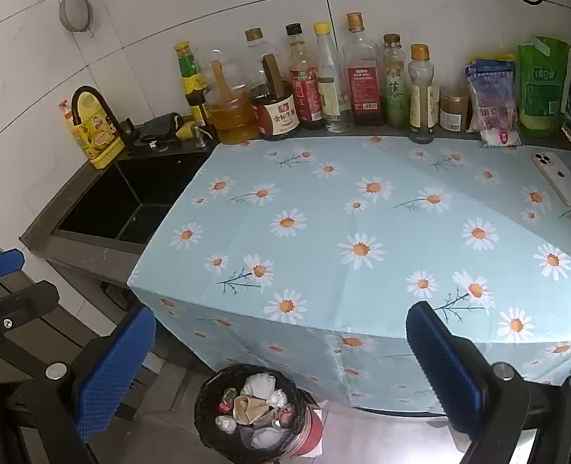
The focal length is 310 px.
Operator: The spot at pixel (512,95) vs the black-lined trash bin at (257,415): is the first one nearer the camera? (Y/N)
Robot: Y.
Operator: Is the spot at pixel (198,352) at a shallower depth than the daisy-print cloth at (384,250)? (Y/N)
Robot: N.
Operator: Find the distance between the daisy-print cloth at (384,250) and the black-lined trash bin at (257,415). Tell me briefly.
Robot: About 50.5 cm.
Operator: From where this photo was taken, how far away is the spot at pixel (398,112)? Tell me briefly.
Robot: Estimated at 59.9 cm.
Operator: depth of the spot at pixel (214,323)
Tell me briefly.
Robot: 48.8 cm or so.
Operator: What's the distance to the spot at pixel (240,63) from the camera position? Tell me briefly.
Robot: Roughly 62.1 cm.
Operator: The spot at pixel (383,154) is how far from the camera? Tell me briefly.
Robot: Maybe 57.3 cm.
Operator: Could you estimate how far the spot at pixel (495,163) is from the camera? Tell me briefly.
Robot: 48.3 cm or so.
